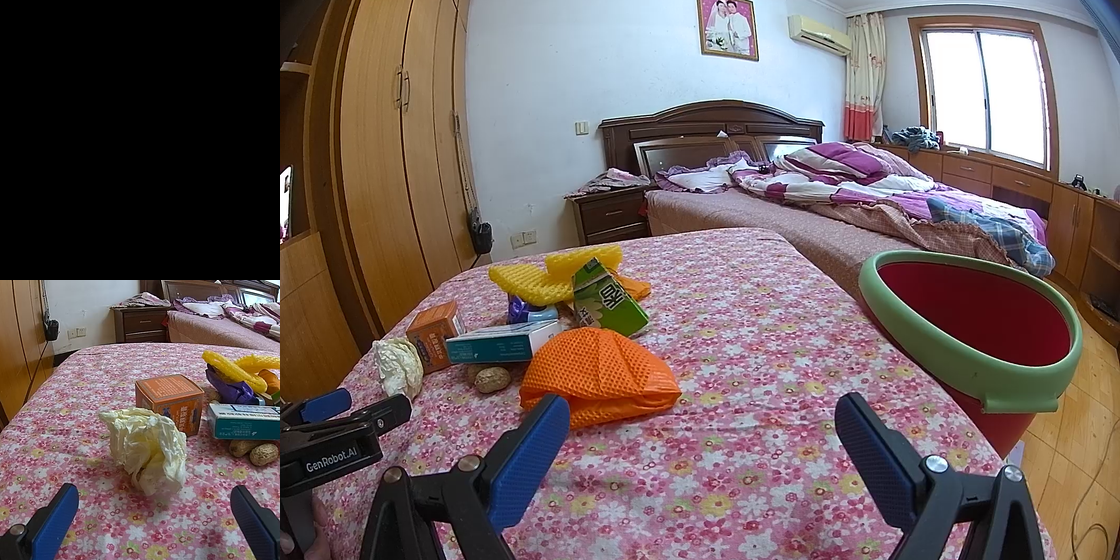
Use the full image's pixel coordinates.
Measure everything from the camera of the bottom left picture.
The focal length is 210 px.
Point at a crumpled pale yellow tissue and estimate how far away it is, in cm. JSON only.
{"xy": [150, 447], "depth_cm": 13.2}
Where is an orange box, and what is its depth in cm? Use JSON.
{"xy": [168, 401], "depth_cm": 16.0}
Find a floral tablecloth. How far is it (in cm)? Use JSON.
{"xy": [124, 545], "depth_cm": 11.2}
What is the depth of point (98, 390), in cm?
26.4
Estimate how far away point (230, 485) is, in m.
0.148
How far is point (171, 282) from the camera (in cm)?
169.7
